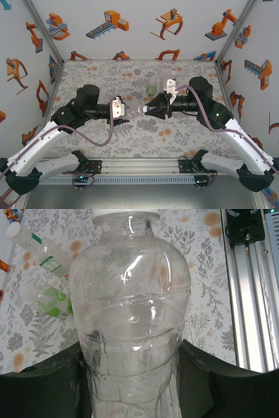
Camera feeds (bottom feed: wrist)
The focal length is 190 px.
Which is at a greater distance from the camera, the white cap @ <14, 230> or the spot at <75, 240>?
The spot at <75, 240>.
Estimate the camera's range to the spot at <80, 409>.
9.1 cm.
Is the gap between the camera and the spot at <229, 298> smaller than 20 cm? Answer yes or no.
No.
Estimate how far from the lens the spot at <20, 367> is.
52.6 cm.
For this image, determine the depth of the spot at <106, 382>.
9.4 cm.
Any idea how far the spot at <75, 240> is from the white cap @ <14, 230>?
23.9 cm.
